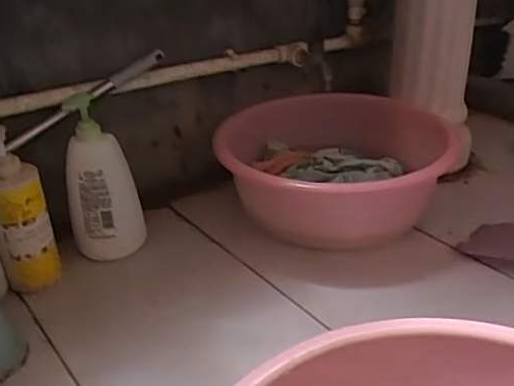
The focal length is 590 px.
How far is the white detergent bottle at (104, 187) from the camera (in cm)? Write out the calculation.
Opposite edges: (82, 93), (115, 259)
Physical size ≈ 26.0 cm
Apparent size = √((115 - 82)² + (259 - 93)²) = 169 px
Distance from the camera = focal length · physical size / apparent size = 590 · 26.0 / 169 = 90.8 cm
